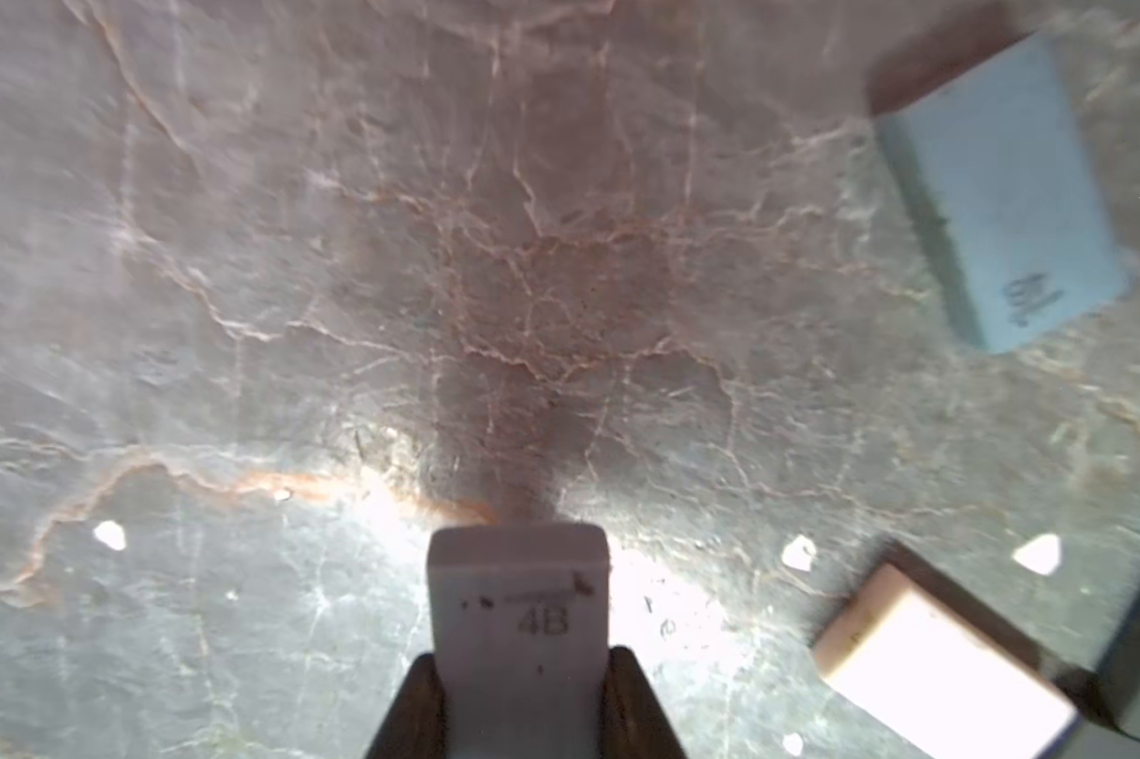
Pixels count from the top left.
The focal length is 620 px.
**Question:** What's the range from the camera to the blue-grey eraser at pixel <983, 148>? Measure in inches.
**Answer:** around 4.0 in

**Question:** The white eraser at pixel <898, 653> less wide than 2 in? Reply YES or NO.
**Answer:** YES

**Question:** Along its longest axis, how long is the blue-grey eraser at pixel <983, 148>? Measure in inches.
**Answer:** around 1.7 in

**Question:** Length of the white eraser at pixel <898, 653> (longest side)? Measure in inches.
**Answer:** around 1.9 in

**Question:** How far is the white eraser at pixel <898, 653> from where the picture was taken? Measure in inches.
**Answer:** around 4.7 in

